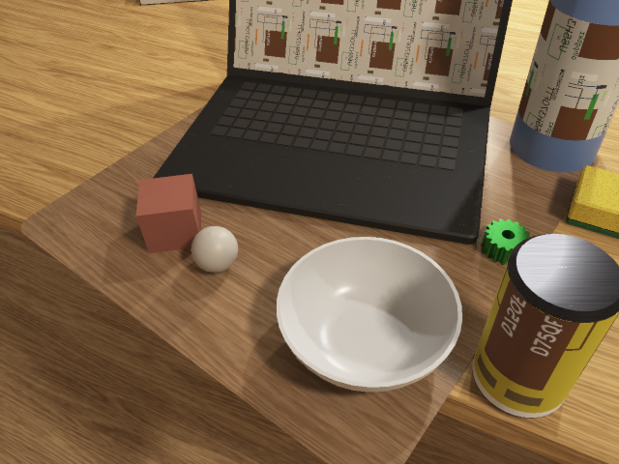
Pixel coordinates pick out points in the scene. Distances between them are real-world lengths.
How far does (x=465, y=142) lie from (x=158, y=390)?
0.985 m

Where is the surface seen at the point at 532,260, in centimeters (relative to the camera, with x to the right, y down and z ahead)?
(13.0, 1.7, 32.3)

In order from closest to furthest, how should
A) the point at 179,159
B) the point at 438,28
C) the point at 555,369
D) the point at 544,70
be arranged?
1. the point at 555,369
2. the point at 544,70
3. the point at 179,159
4. the point at 438,28

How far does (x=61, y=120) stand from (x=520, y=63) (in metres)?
0.579

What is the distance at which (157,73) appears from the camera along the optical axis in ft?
2.378

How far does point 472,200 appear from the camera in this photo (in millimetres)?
520

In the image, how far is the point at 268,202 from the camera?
0.527 m

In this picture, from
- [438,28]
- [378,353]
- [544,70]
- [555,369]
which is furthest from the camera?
[438,28]

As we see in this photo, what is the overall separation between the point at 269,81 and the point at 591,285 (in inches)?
18.73

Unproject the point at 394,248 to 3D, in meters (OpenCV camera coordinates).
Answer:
(0.068, 0.014, 0.443)

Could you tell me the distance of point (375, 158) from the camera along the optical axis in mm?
567

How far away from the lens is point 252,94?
2.166ft

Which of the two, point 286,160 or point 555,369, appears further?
point 286,160

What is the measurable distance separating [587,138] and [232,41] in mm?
417

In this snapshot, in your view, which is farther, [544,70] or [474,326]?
[544,70]

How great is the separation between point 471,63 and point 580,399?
382mm

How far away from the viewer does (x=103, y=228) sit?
52.4cm

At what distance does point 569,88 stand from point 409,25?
0.657 feet

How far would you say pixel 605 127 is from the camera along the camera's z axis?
21.03 inches

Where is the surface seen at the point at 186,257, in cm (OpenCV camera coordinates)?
(-11.1, 2.3, 49.6)

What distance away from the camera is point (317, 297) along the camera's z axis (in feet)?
1.455

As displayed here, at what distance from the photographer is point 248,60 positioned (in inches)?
26.81

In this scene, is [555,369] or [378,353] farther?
[378,353]
